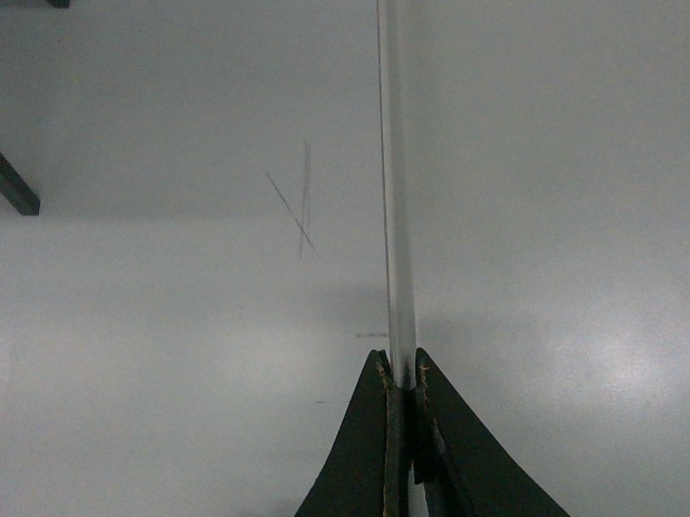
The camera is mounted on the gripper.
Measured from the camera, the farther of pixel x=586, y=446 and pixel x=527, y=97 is pixel x=527, y=97.
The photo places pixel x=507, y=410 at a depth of 4.4 inches.
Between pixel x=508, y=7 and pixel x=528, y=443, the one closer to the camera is pixel x=528, y=443.
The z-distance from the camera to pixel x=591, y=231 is 4.7 inches.
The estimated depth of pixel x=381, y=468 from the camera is 2.6 inches.
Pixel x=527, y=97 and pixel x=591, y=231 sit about 1.7 inches from each other.
